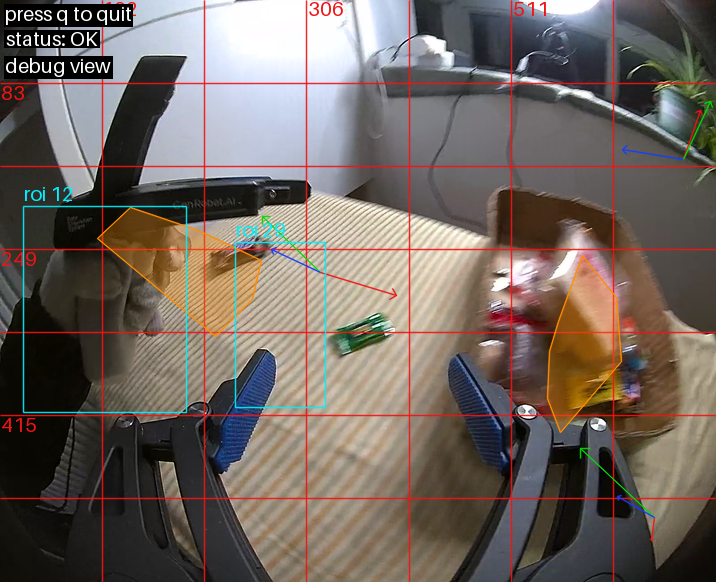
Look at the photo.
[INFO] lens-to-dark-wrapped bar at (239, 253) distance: 0.318 m.
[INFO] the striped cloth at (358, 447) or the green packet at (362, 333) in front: The striped cloth.
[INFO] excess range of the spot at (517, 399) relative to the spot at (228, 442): 0.075 m.
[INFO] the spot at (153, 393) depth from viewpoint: 0.196 m.
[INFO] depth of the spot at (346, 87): 0.536 m.
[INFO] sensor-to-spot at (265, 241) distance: 0.336 m.
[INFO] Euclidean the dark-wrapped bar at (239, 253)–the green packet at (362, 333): 0.193 m.
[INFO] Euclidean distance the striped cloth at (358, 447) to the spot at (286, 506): 0.066 m.
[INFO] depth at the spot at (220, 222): 0.418 m.
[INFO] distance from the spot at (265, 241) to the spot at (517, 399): 0.318 m.
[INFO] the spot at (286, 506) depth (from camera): 0.131 m.
